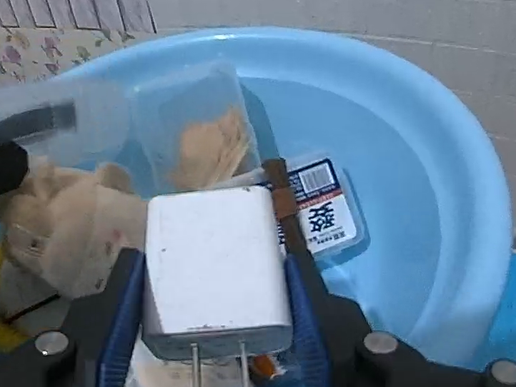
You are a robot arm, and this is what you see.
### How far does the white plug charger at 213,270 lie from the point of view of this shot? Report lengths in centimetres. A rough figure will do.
11 centimetres.

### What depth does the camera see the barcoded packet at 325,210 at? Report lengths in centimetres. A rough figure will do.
21 centimetres.

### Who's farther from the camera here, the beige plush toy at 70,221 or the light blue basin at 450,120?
The light blue basin.

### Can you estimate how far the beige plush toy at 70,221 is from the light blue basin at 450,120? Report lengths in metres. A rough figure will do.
0.15 metres.

